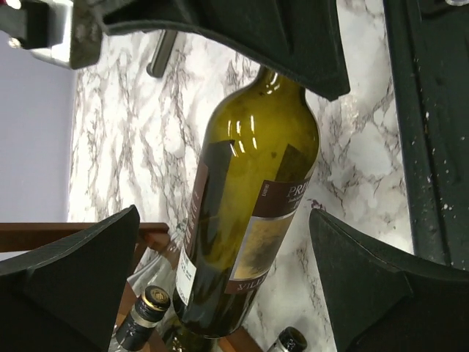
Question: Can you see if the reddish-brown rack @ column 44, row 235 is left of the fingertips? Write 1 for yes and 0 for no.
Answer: 1

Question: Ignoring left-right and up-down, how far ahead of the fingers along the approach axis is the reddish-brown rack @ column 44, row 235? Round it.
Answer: Along the tool axis, the reddish-brown rack @ column 44, row 235 sits beyond the tool tip by 8 centimetres.

